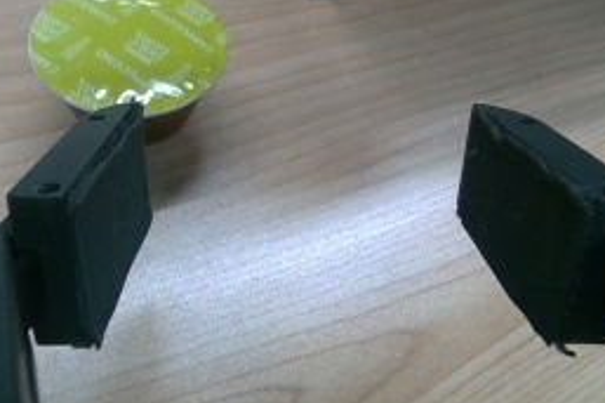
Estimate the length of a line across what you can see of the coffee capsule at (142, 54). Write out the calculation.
Physical span ≈ 5.1 cm
Endpoints: (45, 6), (208, 87)
Span in the image = √((208 − 45)² + (87 − 6)²) = 182 px
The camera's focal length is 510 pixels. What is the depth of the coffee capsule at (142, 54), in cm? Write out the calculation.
Distance = focal length × physical span ÷ span in the image = 510 × 5.1 ÷ 182 = 14.3 cm
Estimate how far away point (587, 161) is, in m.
0.080
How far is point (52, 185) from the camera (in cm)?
7.2
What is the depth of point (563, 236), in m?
0.076
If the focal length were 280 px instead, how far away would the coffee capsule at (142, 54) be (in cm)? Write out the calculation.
Distance = focal length × physical span ÷ span in the image = 280 × 5.1 ÷ 182 = 7.8 cm
